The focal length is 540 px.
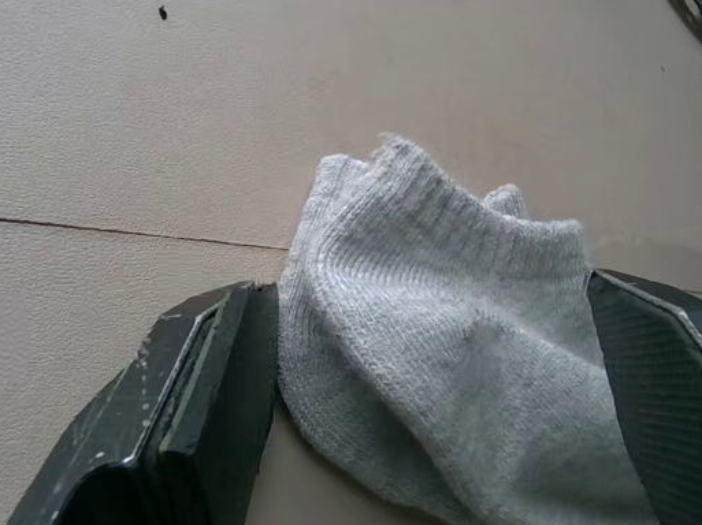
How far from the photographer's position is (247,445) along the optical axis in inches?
3.06

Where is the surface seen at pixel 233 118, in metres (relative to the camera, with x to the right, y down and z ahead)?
(-0.025, -0.030, 0.115)

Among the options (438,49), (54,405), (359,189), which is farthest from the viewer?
(438,49)

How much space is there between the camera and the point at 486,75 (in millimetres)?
167

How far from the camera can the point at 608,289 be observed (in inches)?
3.58

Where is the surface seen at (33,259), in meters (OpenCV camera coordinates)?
(-0.051, -0.001, 0.089)

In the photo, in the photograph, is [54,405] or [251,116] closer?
[54,405]

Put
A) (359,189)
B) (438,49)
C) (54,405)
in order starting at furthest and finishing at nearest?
(438,49)
(359,189)
(54,405)

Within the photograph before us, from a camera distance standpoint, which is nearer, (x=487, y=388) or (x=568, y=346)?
(x=487, y=388)

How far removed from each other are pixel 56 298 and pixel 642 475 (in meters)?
0.10

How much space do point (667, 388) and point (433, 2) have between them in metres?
0.14

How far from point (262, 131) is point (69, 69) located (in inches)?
1.47

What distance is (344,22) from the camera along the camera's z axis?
0.14 m

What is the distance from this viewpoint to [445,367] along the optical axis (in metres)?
0.09

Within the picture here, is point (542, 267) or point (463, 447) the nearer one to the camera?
point (463, 447)

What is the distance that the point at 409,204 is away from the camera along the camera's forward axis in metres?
0.11

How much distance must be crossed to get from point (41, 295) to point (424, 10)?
5.14 inches

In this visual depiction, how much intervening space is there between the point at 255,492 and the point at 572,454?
0.06 metres

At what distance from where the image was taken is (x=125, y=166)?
10.0cm

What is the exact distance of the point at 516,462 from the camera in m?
0.10

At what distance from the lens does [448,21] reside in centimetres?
16.6

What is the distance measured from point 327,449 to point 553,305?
0.07m

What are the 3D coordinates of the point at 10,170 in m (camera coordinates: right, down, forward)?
(-0.056, -0.015, 0.090)
